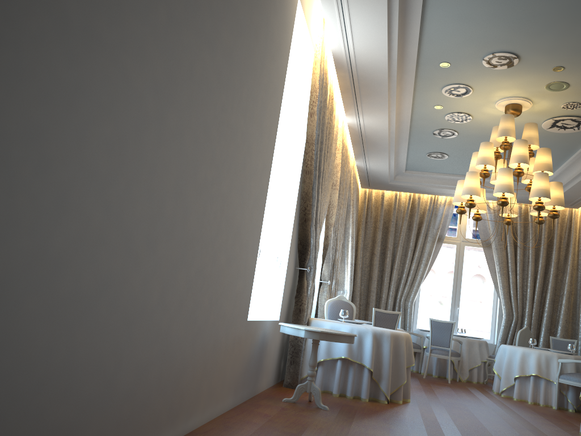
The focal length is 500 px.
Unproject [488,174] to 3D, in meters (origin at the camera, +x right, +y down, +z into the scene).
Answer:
(2.73, -0.61, 6.95)

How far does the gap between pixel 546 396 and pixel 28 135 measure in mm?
8459

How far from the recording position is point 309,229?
6.36m

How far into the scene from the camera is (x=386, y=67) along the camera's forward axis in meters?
6.34

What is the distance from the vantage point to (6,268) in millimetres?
1681

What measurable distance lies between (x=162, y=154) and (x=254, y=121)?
63.3 inches

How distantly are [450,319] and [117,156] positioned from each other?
1106 centimetres

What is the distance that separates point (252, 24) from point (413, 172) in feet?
26.7

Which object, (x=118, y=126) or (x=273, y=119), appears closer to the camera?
(x=118, y=126)

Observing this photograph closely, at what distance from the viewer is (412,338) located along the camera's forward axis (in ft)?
35.1

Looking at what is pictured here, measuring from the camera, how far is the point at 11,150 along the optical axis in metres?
1.65

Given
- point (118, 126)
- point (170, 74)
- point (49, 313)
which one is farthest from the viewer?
point (170, 74)

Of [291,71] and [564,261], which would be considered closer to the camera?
[291,71]

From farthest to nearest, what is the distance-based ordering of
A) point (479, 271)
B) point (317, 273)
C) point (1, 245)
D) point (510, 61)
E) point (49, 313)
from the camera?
1. point (479, 271)
2. point (317, 273)
3. point (510, 61)
4. point (49, 313)
5. point (1, 245)

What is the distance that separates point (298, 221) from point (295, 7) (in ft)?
8.29

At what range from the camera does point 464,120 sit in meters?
8.19

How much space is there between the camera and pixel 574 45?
5745 millimetres

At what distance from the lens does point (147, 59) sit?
241 cm

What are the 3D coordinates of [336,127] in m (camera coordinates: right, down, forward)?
(0.73, -1.45, 8.06)

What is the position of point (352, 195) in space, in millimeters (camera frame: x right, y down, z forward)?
(1329, -480, 10767)

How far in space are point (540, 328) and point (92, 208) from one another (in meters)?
11.5

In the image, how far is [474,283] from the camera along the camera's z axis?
18.1 meters

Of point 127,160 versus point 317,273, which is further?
point 317,273
